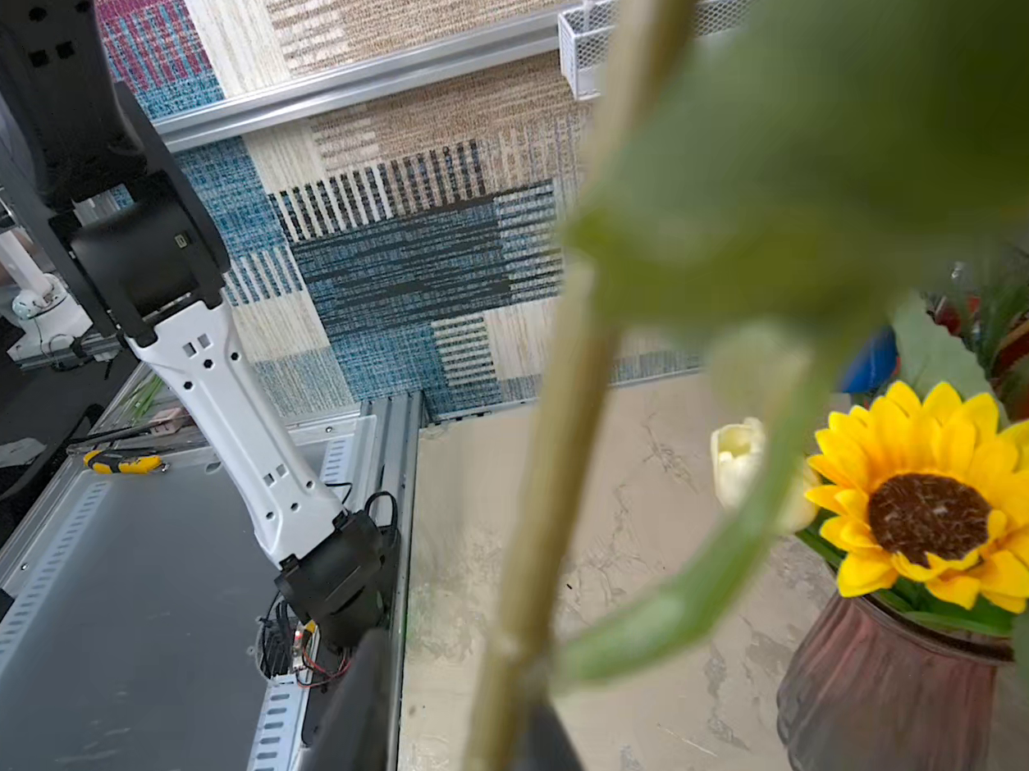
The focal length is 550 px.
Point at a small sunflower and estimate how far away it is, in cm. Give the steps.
Location: (930, 514)
Edge pixels: (929, 590), (949, 385)
Span in the image = sqrt((949 - 929)**2 + (590 - 385)**2) = 206 px
Actual span ~ 7.0 cm
Distance from the camera = focal length * actual span / span in the image = 550 * 7.0 / 206 = 18.7 cm
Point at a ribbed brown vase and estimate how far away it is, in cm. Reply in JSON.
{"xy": [881, 727], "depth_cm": 29.3}
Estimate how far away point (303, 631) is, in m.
0.50
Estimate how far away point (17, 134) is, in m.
0.22
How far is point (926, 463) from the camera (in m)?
0.20
